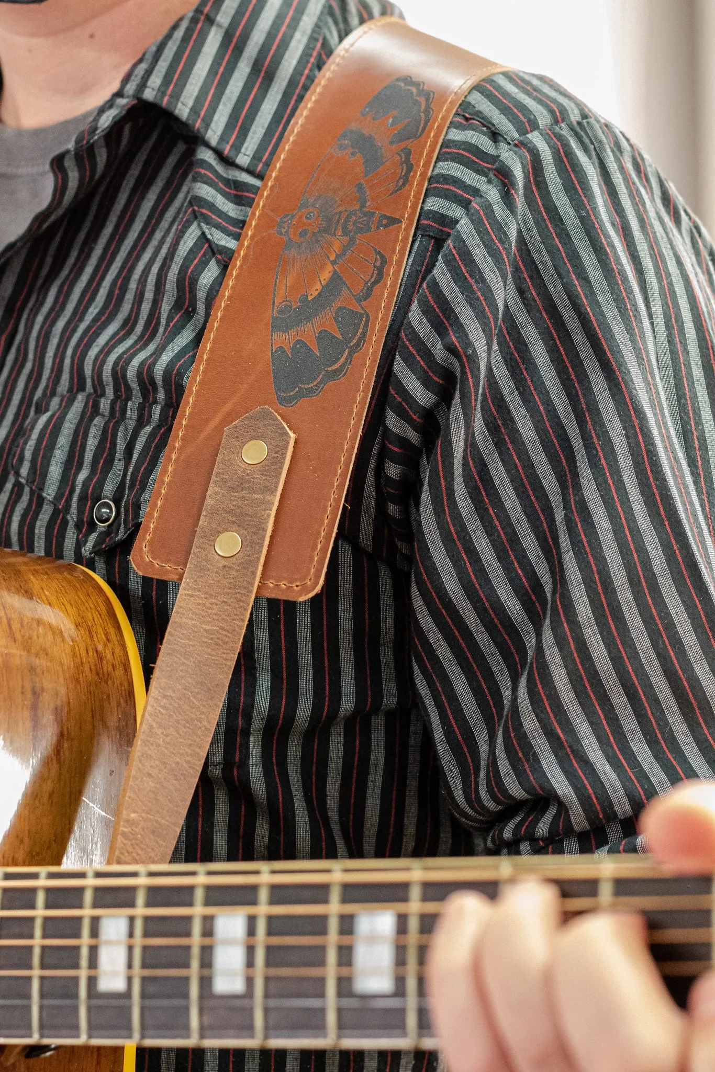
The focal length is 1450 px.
The width of the square fret marker at [374, 952] is 12mm.
The leather guitar strap at [285, 391] and the fret wire at [331, 956] are 214mm apart.
The length of the fret wire at [331, 956] is about 51mm.
Side to side, the width of the leather guitar strap at [285, 391] is about 65mm.
